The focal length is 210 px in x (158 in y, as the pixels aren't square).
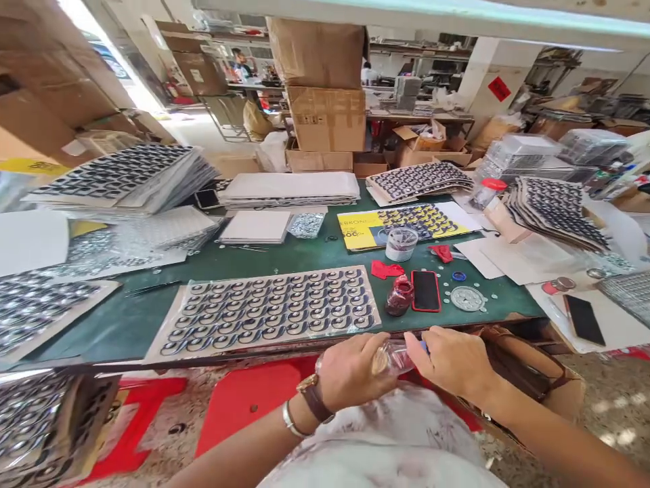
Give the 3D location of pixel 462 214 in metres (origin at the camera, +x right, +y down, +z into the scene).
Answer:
(0.608, -0.173, 0.819)

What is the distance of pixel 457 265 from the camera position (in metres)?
0.65

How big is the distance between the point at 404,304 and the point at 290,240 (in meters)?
0.54

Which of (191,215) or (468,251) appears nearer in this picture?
(468,251)

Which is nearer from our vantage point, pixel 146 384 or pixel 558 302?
pixel 558 302

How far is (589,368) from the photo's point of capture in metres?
0.96

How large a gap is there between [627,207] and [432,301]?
1413mm

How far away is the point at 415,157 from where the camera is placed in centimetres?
204.3

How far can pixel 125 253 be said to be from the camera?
898mm

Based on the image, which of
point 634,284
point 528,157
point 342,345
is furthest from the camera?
point 528,157

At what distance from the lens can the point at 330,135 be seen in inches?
72.03

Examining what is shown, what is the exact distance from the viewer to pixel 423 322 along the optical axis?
1.779ft

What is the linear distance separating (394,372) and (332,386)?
0.326 feet

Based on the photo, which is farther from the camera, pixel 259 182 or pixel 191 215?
pixel 259 182

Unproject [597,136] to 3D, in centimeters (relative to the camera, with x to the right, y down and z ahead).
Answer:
(130.6, -69.6, 72.7)

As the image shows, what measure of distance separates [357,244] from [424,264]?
26.3 centimetres

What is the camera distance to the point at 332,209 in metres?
0.96

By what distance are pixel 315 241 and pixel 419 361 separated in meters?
0.65

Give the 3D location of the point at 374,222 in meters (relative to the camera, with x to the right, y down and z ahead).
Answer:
(0.204, -0.115, 0.837)

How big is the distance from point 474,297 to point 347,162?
2.06 meters

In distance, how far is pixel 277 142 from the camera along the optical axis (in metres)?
2.28

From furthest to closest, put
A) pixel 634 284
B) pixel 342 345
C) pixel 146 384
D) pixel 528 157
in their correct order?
pixel 146 384, pixel 528 157, pixel 634 284, pixel 342 345

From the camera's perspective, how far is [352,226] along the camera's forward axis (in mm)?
837
